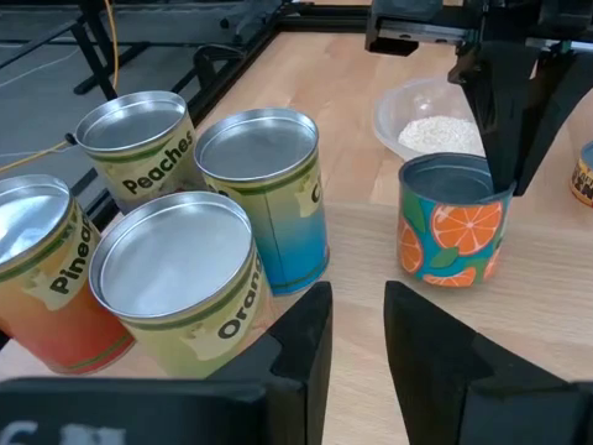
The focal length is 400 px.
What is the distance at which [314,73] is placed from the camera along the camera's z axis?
0.581 metres

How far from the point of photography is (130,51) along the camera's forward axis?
125.33 inches

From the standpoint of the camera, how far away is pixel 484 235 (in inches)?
8.22

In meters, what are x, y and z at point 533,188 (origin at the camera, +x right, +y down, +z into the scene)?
(0.223, -0.032, 0.363)

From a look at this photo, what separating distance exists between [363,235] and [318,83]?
13.26 inches

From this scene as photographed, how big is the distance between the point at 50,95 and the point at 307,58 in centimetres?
281.5

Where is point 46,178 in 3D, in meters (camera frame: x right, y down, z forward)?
(-0.131, -0.023, 0.217)

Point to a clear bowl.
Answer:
(433, 124)

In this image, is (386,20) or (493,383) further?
(386,20)

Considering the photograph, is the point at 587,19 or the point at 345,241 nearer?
the point at 587,19

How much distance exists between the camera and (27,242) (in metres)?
0.188

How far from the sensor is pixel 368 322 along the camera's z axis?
0.789ft

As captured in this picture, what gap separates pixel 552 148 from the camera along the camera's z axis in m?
0.399

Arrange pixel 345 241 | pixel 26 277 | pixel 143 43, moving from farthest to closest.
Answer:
pixel 143 43 > pixel 345 241 > pixel 26 277

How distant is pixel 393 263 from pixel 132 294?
170 mm

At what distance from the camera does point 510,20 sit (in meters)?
0.194

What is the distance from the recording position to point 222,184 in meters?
0.201

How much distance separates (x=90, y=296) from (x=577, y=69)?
276 millimetres
